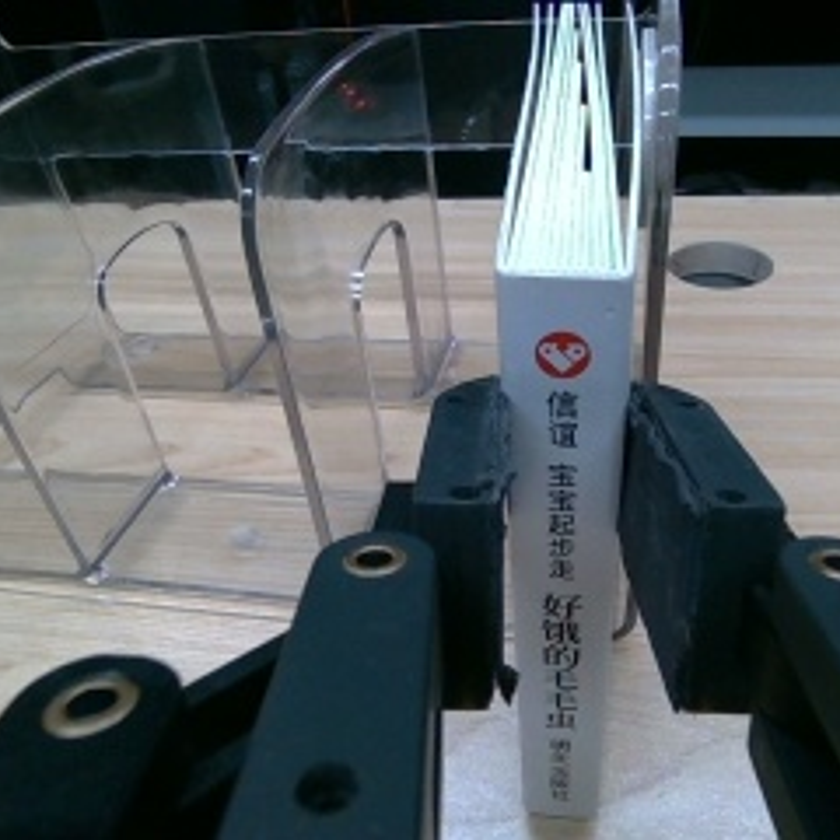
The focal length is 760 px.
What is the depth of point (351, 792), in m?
0.048
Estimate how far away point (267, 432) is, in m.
0.285
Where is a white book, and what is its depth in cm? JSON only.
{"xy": [572, 467], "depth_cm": 9.7}
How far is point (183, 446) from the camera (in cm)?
28.1
